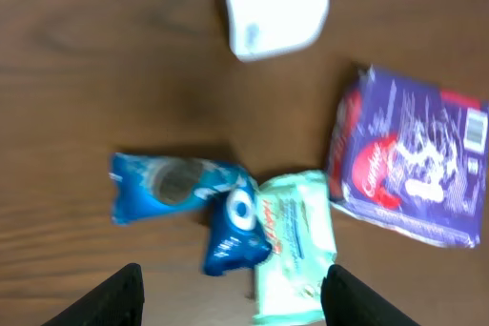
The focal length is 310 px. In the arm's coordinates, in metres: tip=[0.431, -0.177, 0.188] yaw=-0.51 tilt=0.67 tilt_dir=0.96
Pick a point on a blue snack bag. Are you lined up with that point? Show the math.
Blue snack bag: pixel (166, 185)
Going straight down, the gripper lands at: (213, 255)
Gap right in the picture ≈ -0.039 m
Gap up in the picture ≈ 0.056 m
Picture right, in the arm's axes = (cos(yaw), sin(yaw)) = (cos(-0.51), sin(-0.51)) = (0.873, -0.488)
Picture up, in the arm's axes = (-sin(yaw), cos(yaw)) = (0.488, 0.873)
Move = gap right · picture right + gap up · picture up = -0.039 · (0.873, -0.488) + 0.056 · (0.488, 0.873) = (-0.007, 0.068) m
New position = tip + move = (0.431, -0.177) + (-0.007, 0.068) = (0.424, -0.109) m
Distance to move = √((-0.007)² + 0.068²) = 0.068 m
Lined up (within 0.02 m)? 0.068 ≥ 0.02, so no
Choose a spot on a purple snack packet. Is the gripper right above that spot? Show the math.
Purple snack packet: pixel (410, 144)
Going straight down, the gripper lands at: (213, 255)
Gap right in the picture ≈ 0.154 m
Gap up in the picture ≈ 0.089 m
Picture right, in the arm's axes = (cos(yaw), sin(yaw)) = (cos(-0.51), sin(-0.51)) = (0.873, -0.488)
Picture up, in the arm's axes = (-sin(yaw), cos(yaw)) = (0.488, 0.873)
Move = gap right · picture right + gap up · picture up = 0.154 · (0.873, -0.488) + 0.089 · (0.488, 0.873) = (0.178, 0.003) m
New position = tip + move = (0.431, -0.177) + (0.178, 0.003) = (0.609, -0.174) m
Distance to move = √(0.178² + 0.003²) = 0.178 m
Lined up (within 0.02 m)? 0.178 ≥ 0.02, so no
